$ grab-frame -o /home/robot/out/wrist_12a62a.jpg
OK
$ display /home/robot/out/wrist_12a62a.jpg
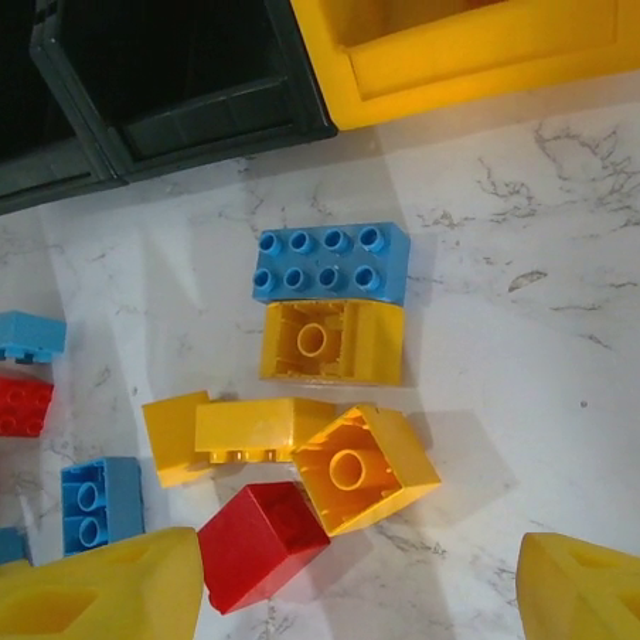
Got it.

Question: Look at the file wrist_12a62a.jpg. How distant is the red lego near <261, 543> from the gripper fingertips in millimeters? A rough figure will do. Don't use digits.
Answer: one hundred twenty-one millimetres

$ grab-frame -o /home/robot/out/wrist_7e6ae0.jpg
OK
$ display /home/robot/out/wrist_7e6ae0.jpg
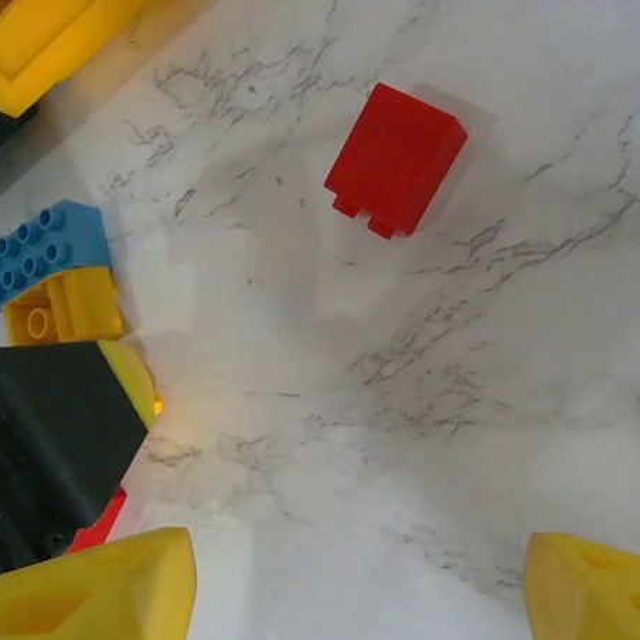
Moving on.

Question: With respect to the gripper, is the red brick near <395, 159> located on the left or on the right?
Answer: right

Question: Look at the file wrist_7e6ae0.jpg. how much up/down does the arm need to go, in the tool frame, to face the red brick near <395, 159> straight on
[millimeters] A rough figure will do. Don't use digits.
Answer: up by fifty-one millimetres

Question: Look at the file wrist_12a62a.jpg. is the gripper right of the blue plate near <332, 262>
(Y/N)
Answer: Y

